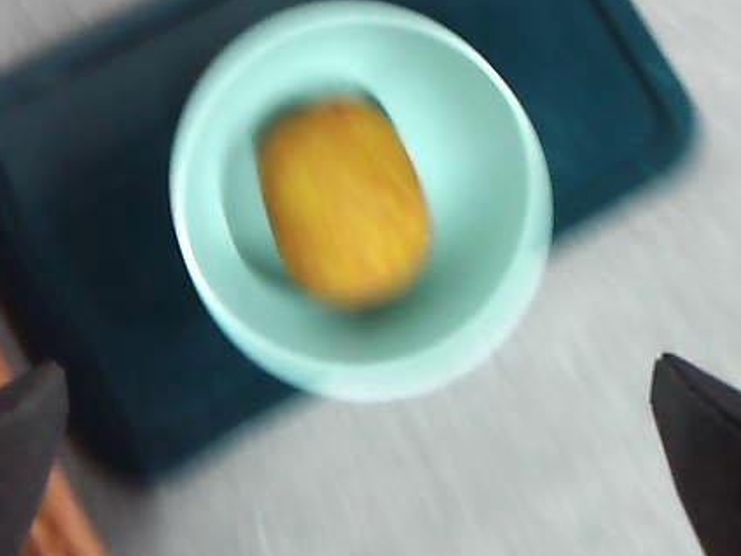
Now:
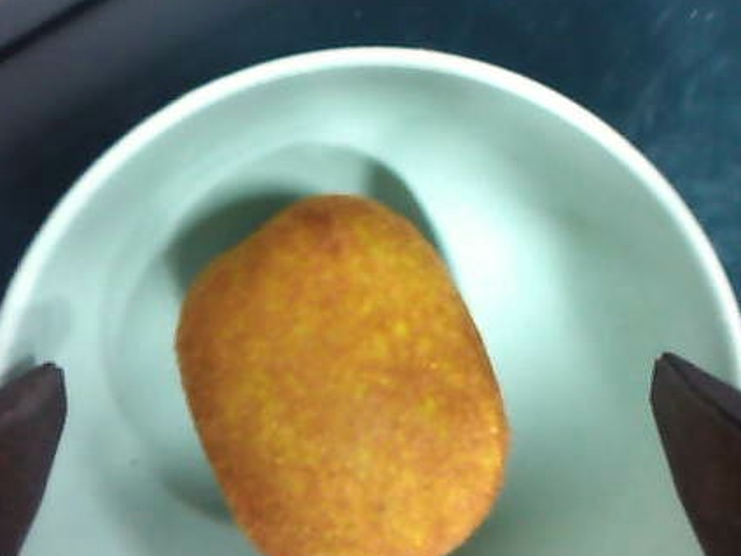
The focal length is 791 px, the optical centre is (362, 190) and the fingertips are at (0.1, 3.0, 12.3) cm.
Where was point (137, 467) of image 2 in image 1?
[233, 244]
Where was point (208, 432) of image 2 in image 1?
[276, 210]
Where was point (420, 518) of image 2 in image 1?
[382, 255]
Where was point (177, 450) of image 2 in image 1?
[255, 236]
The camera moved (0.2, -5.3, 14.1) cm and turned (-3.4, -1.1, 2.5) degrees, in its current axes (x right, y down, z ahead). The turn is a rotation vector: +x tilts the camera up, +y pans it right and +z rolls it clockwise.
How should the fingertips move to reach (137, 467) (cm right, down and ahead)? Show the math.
Match in image 1: (233, 244)
Lens distortion: small
With the camera's turn undone = (233, 244) rotated by (3.4, 1.1, -2.5) degrees = (250, 202)
Parallax in y = 202 - 467 = -265 px
Pixels from centre = 202 - 190 = 12 px
Depth = (focal length * move down - pixels from centre * move ahead) / parallax = (791 * (-5.3) - 12 * 14.1) / (-265) = (-4192.3 - 169.2) / (-265) = -4361.5 / (-265) = 16.5 cm
Right of the camera = (x - centre x) * depth / focal length = (137 - 362) * 16.5 / 791 = -4.7 cm
Down from the camera = (y - centre y) * depth / focal length = (467 - 190) * 16.5 / 791 = 5.8 cm
From the fingertips = (right, down, depth) - fingertips = (-4.7, 5.8, 16.5) - (0.1, 3.0, 12.3) = (-4.8, 2.8, 4.2) cm
If I closed now, would that point be between the fingertips? no
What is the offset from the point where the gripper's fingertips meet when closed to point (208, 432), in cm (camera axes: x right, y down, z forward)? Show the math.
Match in image 1: (276, 210)
Lens distortion: small
With the camera's turn undone = (276, 210) rotated by (3.4, 1.1, -2.5) degrees = (291, 166)
Parallax in y = 166 - 432 = -266 px
Pixels from centre = 166 - 190 = -24 px
Depth = (focal length * move down - pixels from centre * move ahead) / parallax = (791 * (-5.3) - (-24) * 14.1) / (-266) = (-4192.3 - (-338.4)) / (-266) = -3853.9 / (-266) = 14.5 cm
Right of the camera = (x - centre x) * depth / focal length = (208 - 362) * 14.5 / 791 = -2.8 cm
Down from the camera = (y - centre y) * depth / focal length = (432 - 190) * 14.5 / 791 = 4.4 cm
From the fingertips = (right, down, depth) - fingertips = (-2.8, 4.4, 14.5) - (0.1, 3.0, 12.3) = (-2.9, 1.4, 2.2) cm
If I closed now, would that point be between the fingertips? no
